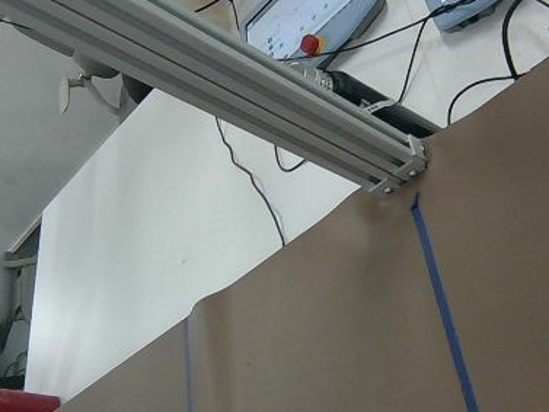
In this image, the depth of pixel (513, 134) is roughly 587 millimeters.
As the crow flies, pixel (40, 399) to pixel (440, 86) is 999 millimeters.
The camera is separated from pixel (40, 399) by 1350 millimeters.
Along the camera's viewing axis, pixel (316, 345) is 702 millimeters out.
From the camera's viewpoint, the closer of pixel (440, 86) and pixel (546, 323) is pixel (546, 323).
